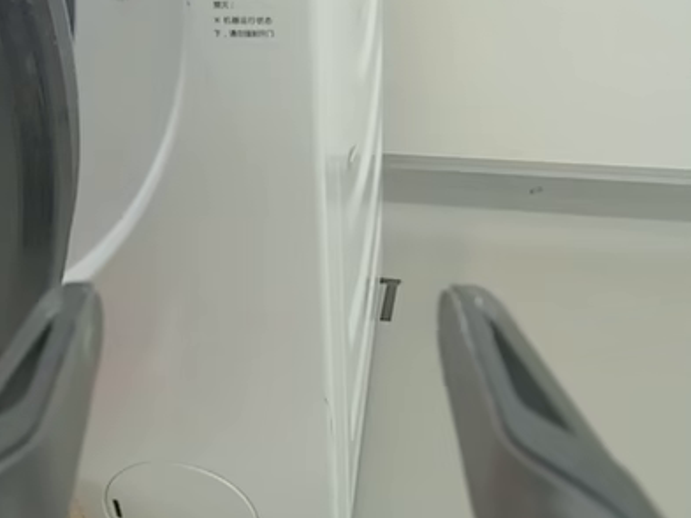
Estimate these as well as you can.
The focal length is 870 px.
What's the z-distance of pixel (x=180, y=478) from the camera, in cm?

55.1 cm

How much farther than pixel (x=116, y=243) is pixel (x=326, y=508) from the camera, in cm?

10.1 cm

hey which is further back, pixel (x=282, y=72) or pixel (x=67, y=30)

pixel (x=282, y=72)

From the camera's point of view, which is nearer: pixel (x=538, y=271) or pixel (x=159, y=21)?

pixel (x=159, y=21)

